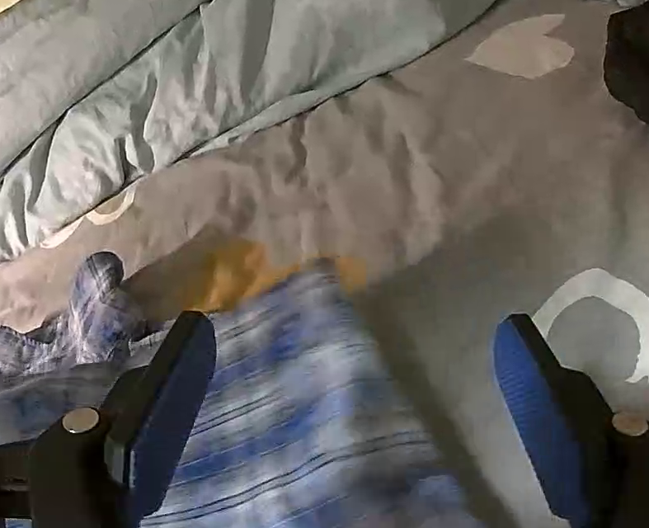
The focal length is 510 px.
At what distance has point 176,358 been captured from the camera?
0.320 ft

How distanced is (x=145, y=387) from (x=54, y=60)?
54.1cm

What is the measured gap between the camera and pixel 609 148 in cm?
27.4

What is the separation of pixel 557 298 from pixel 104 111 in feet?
1.574

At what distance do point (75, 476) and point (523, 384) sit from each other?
0.086 meters

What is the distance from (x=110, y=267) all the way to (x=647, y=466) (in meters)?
0.363

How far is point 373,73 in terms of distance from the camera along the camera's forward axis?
0.486 meters

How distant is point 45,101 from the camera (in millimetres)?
496

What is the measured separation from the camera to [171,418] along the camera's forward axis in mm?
90

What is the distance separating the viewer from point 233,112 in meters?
0.496

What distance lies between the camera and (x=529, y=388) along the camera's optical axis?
9.6 centimetres

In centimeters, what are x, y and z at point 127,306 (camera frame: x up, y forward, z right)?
(-3.3, 33.8, -13.8)

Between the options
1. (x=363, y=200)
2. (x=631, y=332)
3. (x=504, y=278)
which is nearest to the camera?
(x=631, y=332)

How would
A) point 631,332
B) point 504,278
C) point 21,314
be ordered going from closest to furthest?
point 631,332
point 504,278
point 21,314

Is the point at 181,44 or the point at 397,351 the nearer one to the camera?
the point at 397,351

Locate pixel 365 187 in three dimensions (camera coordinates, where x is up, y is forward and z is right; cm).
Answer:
(5.5, 36.5, 3.0)

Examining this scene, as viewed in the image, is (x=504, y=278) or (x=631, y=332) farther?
(x=504, y=278)

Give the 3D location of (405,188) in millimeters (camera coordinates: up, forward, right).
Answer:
(51, 343, 55)

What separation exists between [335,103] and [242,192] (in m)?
0.134

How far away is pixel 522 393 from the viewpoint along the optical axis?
9.9 cm

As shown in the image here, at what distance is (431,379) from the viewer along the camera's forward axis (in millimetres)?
229

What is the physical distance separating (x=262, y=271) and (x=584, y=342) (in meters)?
0.219

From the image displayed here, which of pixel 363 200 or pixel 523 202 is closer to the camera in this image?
pixel 523 202
